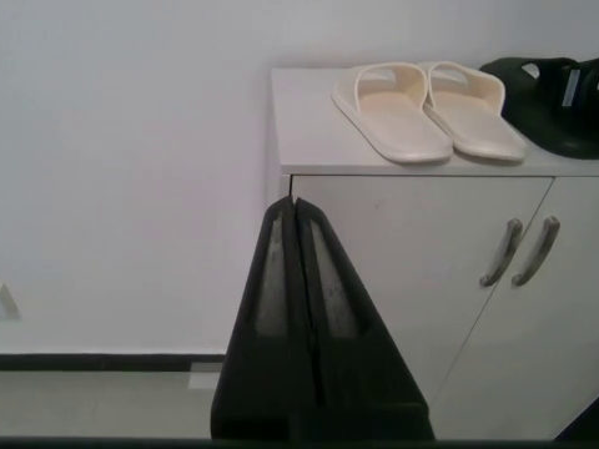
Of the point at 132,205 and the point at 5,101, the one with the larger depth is the point at 132,205.
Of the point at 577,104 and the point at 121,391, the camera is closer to the point at 577,104.
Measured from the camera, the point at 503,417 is 597 mm away.
